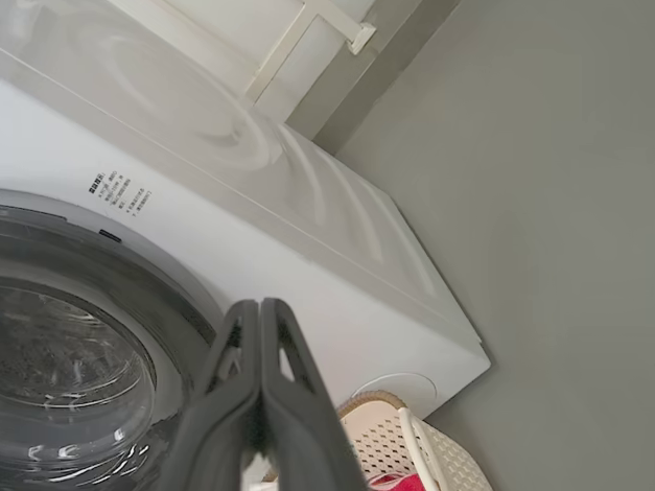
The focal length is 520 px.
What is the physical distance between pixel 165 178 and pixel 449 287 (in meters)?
0.47

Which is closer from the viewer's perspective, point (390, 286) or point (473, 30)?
point (390, 286)

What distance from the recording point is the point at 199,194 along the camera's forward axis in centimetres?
43.2

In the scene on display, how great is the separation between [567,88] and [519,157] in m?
0.11

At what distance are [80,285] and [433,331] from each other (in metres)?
0.36

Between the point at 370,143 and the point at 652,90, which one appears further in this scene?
the point at 370,143

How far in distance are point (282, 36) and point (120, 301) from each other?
927 mm

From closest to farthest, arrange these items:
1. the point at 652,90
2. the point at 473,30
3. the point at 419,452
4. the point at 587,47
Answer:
the point at 419,452, the point at 652,90, the point at 587,47, the point at 473,30

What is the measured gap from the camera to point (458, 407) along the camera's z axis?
65.1 centimetres

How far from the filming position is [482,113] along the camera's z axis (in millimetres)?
896

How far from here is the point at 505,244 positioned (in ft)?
2.35

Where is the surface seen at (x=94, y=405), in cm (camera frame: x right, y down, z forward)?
(-29.6, 20.6, 61.2)

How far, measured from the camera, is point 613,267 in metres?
0.58

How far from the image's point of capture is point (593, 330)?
0.56 m

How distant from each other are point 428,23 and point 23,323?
105.4cm

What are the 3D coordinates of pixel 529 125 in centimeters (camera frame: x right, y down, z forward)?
(28.5, -17.3, 78.9)

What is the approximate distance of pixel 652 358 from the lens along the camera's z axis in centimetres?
50.8

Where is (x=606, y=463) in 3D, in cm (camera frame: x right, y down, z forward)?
(24.2, 19.2, 49.6)

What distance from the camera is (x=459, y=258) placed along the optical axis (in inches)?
30.47

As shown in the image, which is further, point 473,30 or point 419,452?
point 473,30

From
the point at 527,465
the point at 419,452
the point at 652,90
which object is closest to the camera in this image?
the point at 419,452

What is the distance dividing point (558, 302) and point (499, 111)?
0.37 m

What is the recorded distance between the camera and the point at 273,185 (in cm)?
56.0
